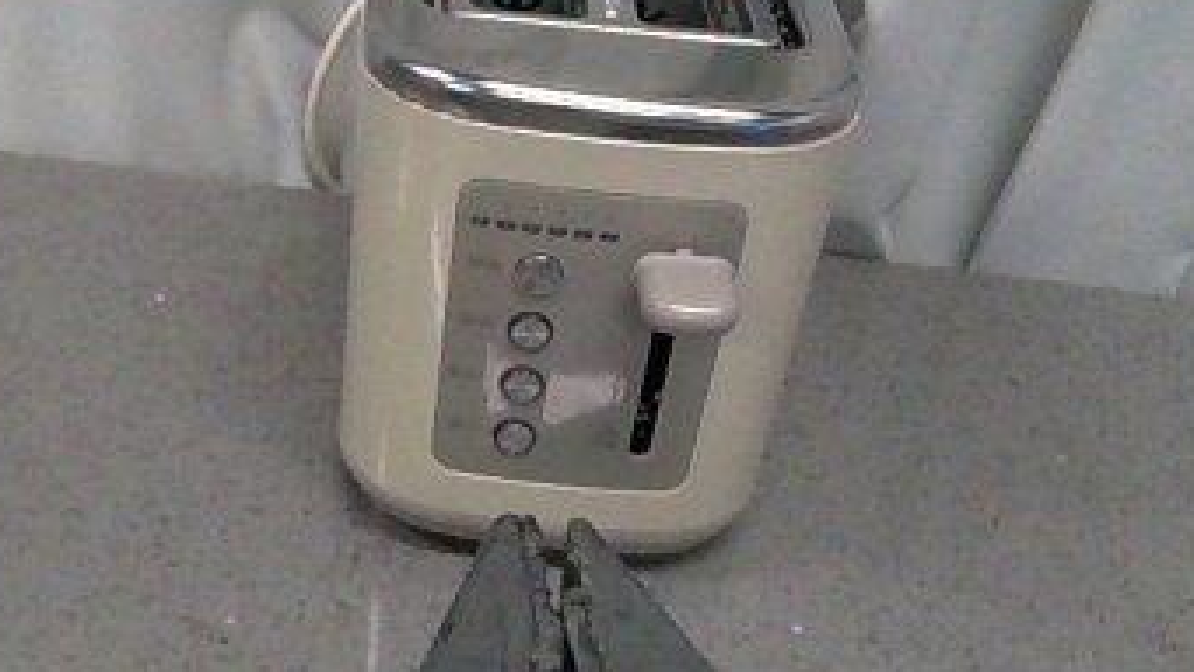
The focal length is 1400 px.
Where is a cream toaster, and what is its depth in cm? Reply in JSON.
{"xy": [600, 78], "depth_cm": 39.4}
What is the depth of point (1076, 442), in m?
0.569
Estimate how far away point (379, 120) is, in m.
0.409
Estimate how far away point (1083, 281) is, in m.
0.671
